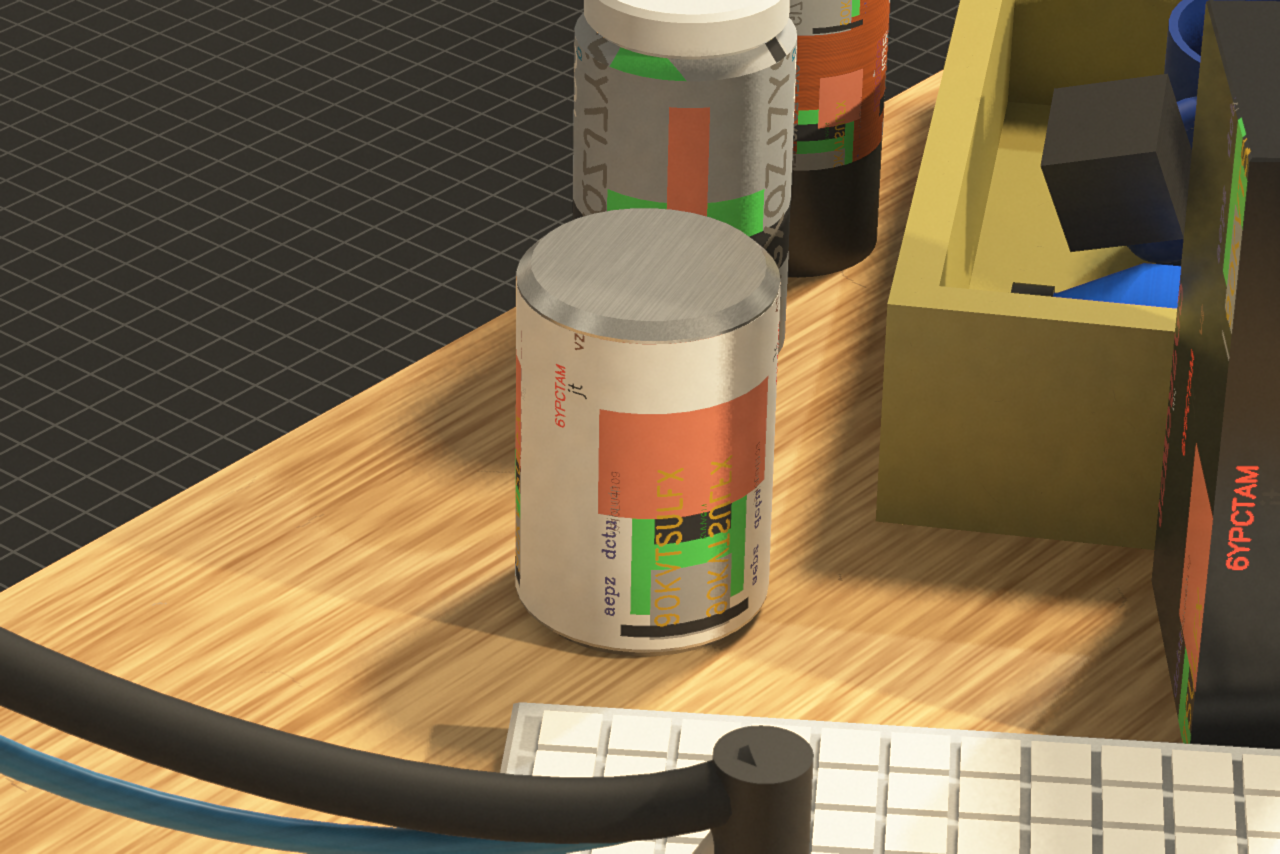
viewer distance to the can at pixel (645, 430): 1.175 m
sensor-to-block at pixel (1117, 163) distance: 1.307 m
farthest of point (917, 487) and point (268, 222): Point (268, 222)
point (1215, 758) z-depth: 1.150 m
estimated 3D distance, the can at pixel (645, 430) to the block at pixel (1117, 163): 0.213 m
